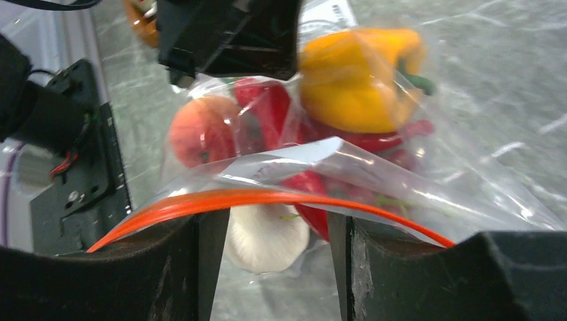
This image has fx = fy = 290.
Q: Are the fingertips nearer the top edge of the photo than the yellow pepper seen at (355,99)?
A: No.
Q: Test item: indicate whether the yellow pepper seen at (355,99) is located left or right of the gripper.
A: Right.
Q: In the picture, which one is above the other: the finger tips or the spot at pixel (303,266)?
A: The finger tips.
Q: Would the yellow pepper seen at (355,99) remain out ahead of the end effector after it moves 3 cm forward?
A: yes
